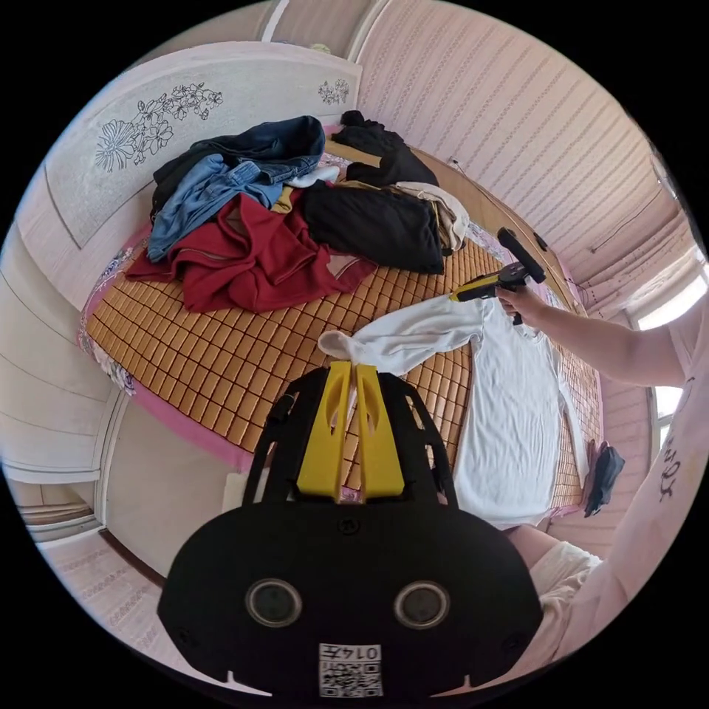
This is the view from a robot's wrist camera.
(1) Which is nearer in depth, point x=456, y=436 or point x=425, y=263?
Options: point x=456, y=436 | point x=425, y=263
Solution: point x=456, y=436
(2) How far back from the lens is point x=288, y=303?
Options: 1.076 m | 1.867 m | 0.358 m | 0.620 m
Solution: 0.358 m
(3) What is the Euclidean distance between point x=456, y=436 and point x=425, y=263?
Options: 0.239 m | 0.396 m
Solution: 0.396 m
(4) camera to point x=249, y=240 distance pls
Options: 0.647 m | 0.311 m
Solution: 0.311 m
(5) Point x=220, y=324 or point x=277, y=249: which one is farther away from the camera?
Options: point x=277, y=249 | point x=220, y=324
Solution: point x=277, y=249
